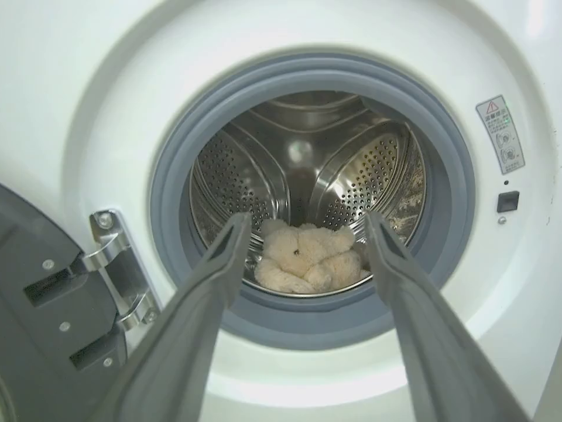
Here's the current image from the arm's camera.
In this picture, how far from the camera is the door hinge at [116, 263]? 12.5 in
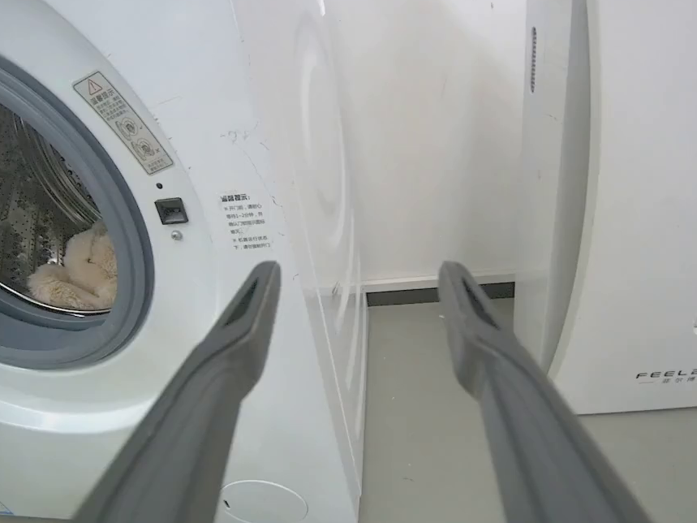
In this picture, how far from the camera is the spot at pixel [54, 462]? 19.8 in
